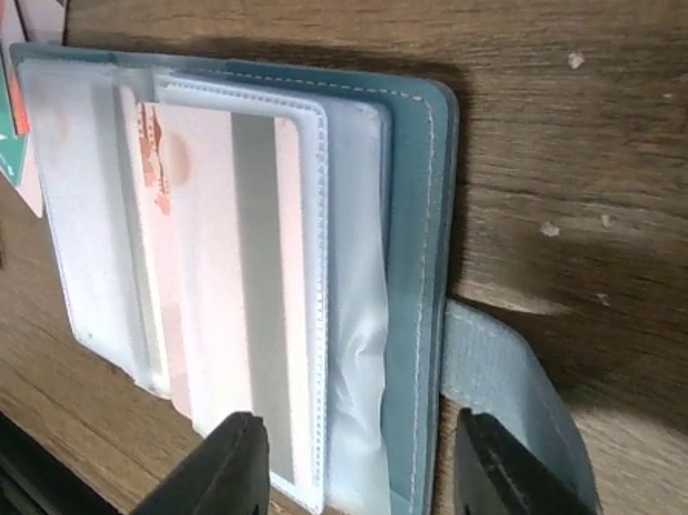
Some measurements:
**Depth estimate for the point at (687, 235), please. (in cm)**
8.5 cm.

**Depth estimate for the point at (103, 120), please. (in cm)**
15.5 cm.

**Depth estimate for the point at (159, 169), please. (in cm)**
14.2 cm.

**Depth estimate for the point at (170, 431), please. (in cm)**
21.6 cm.

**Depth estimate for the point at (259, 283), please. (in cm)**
12.8 cm.

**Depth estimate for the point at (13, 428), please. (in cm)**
38.2 cm.

